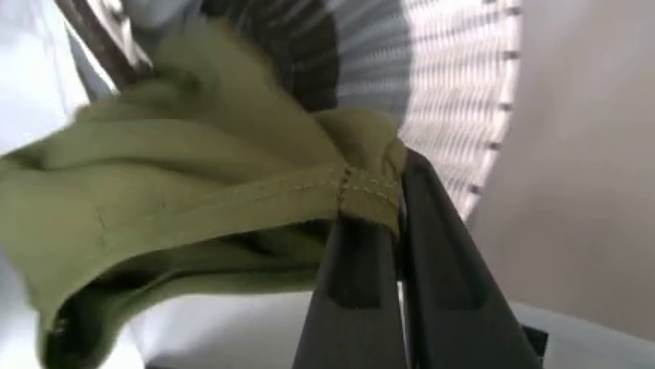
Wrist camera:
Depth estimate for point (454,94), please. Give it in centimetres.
Approximately 46.2 cm.
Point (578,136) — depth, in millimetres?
Approximately 876 mm.
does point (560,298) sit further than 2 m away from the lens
No.
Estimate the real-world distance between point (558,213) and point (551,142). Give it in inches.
Approximately 5.6 in.
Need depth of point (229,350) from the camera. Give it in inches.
Approximately 31.2 in.
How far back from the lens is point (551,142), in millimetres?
Approximately 912 mm.
